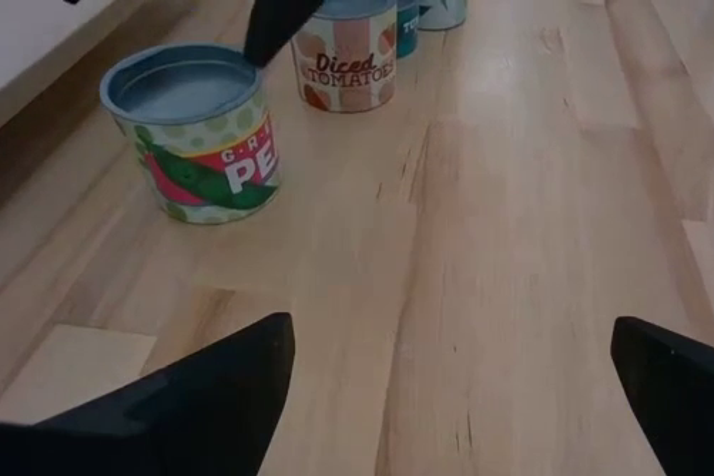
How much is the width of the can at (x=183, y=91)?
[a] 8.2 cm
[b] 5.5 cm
[b] 5.5 cm
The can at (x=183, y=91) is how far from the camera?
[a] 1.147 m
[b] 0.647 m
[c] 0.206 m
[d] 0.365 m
[c] 0.206 m
